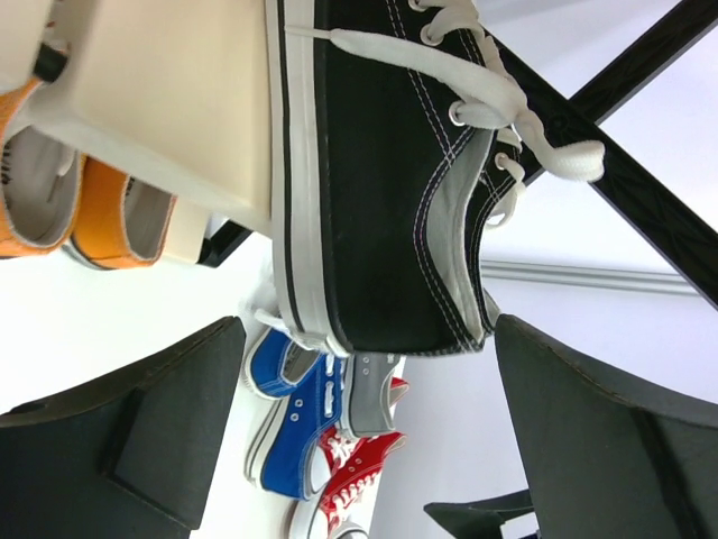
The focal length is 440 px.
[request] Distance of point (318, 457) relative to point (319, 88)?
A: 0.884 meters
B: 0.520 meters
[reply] B
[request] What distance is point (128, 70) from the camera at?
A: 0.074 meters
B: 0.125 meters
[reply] B
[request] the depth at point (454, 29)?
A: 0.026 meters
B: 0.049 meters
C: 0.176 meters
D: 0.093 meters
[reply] C
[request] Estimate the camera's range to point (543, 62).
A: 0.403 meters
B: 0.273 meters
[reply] A
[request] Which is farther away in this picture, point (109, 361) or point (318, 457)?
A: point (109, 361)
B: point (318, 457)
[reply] B
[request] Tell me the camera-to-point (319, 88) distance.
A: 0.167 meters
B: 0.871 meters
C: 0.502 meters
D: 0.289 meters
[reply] A
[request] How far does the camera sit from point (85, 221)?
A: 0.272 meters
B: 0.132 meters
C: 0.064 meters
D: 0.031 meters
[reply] A
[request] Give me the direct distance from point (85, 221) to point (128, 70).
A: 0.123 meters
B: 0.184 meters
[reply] B
